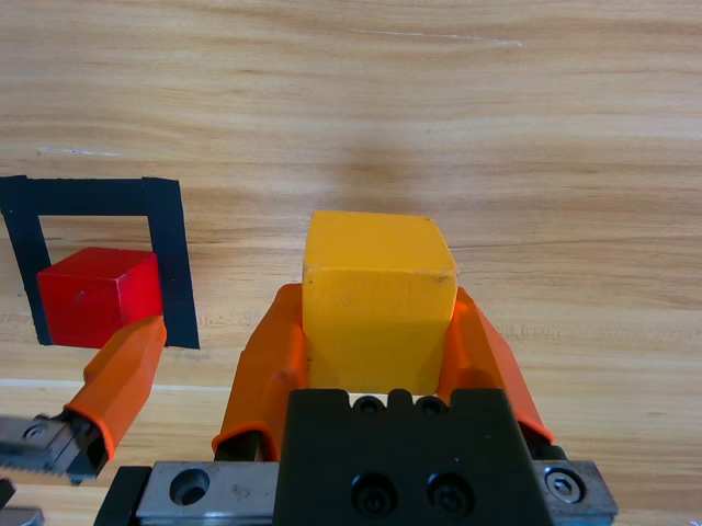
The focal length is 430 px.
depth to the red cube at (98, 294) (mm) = 204
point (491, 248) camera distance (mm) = 231
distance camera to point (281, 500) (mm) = 63
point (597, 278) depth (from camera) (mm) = 235
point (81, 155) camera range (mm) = 221
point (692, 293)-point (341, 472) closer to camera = point (341, 472)
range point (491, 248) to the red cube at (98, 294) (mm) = 200
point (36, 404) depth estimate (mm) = 281
